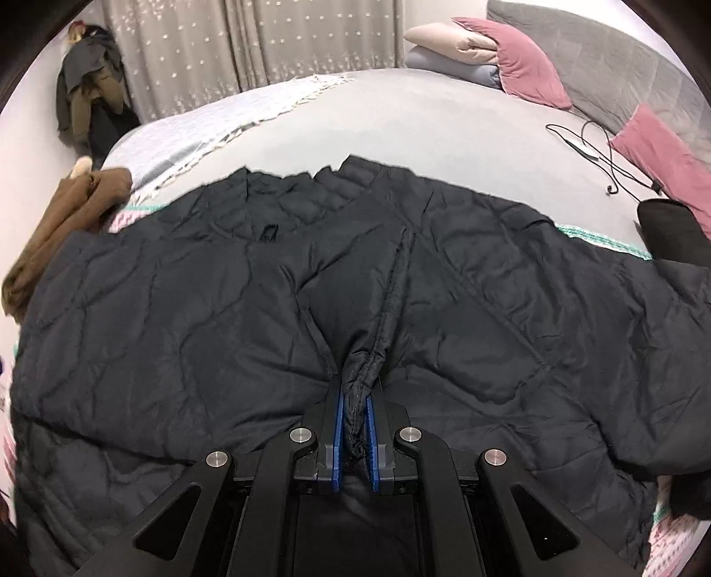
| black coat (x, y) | [177, 320] |
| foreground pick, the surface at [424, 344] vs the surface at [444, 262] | the surface at [424, 344] |
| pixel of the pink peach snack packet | can't see any pink peach snack packet |
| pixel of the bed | [399, 133] |
